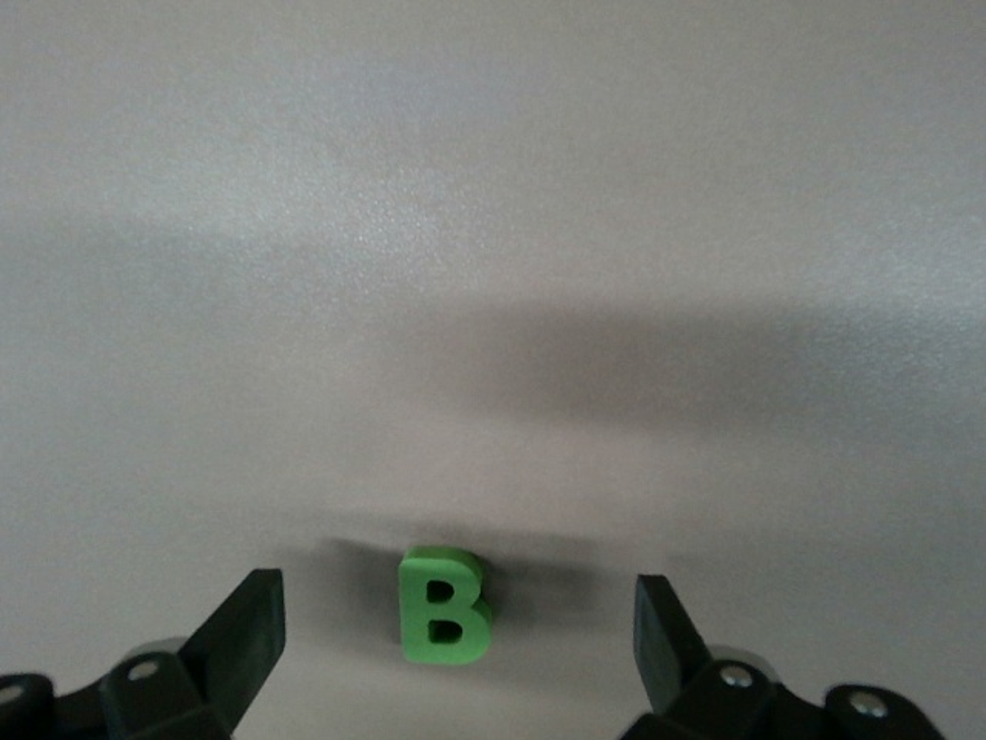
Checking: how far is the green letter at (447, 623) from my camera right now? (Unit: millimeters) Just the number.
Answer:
168
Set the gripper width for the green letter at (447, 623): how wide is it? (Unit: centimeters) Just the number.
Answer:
2.3
